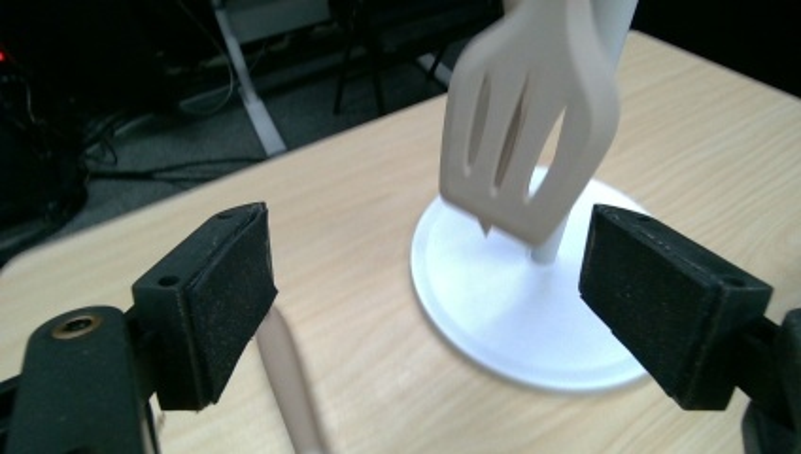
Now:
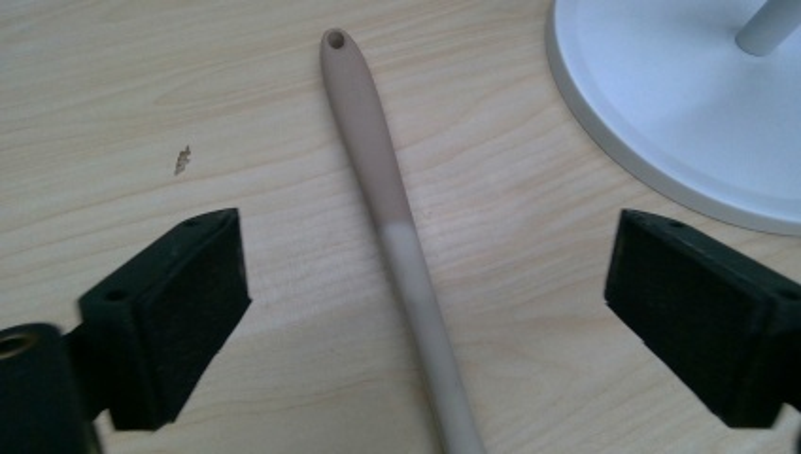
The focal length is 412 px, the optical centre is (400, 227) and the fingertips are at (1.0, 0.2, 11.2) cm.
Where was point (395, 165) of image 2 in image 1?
[310, 401]
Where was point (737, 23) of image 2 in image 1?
[531, 243]
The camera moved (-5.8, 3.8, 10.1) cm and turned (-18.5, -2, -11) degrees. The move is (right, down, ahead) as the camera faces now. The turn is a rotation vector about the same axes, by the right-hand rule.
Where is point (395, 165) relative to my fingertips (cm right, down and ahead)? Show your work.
Same point in image 1: (310, 401)
Lens distortion: small
Without the rotation = (310, 401) rotated by (18.5, 2, 11) degrees = (314, 242)
Disparity in x = 314 - 395 = -81 px
Pixels from centre = 314 - 400 = -86 px
Depth = (focal length × move right - pixels from centre × move ahead) / disparity = (412 × (-5.8) - (-86) × 10.1) / (-81) = (-2389.6 - (-868.6)) / (-81) = -1521 / (-81) = 18.8 cm
Right of the camera = (x - centre x) × depth / focal length = (395 - 400) × 18.8 / 412 = -0.2 cm
Down from the camera = (y - centre y) × depth / focal length = (165 - 227) × 18.8 / 412 = -2.8 cm
Offset = (right, down, depth) - fingertips = (-0.2, -2.8, 18.8) - (1.0, 0.2, 11.2) = (-1.2, -3.0, 7.6) cm
Between the fingers? no
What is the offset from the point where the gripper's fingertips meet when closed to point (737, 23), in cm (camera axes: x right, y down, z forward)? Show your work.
Same point in image 1: (531, 243)
Lens distortion: small
Without the rotation = (531, 243) rotated by (18.5, 2, 11) degrees = (559, 135)
Disparity in x = 559 - 737 = -178 px
Pixels from centre = 559 - 400 = 159 px
Depth = (focal length × move right - pixels from centre × move ahead) / disparity = (412 × (-5.8) - 159 × 10.1) / (-178) = (-2389.6 - 1605.9) / (-178) = -3995.5 / (-178) = 22.4 cm
Right of the camera ≈ 18.6 cm
Down from the camera ≈ -11.2 cm
Offset = (right, down, depth) - fingertips = (18.6, -11.2, 22.4) - (1.0, 0.2, 11.2) = (17.6, -11.4, 11.2) cm
Between the fingers? no
